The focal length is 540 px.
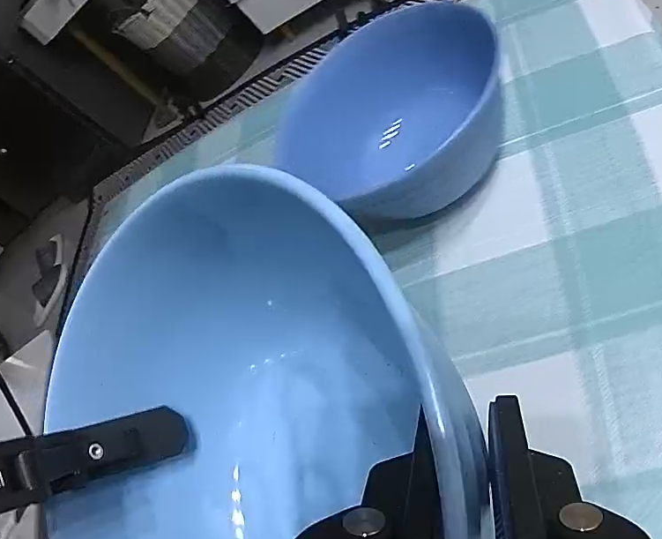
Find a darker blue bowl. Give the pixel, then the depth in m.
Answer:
(394, 105), 0.401 m

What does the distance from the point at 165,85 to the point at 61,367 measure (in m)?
2.00

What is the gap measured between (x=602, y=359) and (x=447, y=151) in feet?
0.46

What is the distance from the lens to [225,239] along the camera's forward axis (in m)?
0.17

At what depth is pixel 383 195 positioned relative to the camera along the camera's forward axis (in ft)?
0.98

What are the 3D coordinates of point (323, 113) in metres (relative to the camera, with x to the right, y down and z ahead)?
(-0.008, -0.116, 0.394)

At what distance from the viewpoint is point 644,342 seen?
0.25 m

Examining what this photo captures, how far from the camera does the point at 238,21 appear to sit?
168.6 centimetres

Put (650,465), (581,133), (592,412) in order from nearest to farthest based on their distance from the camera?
1. (650,465)
2. (592,412)
3. (581,133)

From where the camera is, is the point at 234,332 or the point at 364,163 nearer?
the point at 234,332

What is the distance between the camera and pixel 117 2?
1.67m

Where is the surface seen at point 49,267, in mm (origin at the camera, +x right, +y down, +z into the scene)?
(-1185, -15, 2035)

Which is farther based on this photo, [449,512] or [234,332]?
[234,332]

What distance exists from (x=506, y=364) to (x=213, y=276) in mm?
185

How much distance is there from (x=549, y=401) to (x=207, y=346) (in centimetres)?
18.3

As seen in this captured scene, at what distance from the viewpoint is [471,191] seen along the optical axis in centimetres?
36.3

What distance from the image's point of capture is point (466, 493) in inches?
3.35

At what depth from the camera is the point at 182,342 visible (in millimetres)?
192
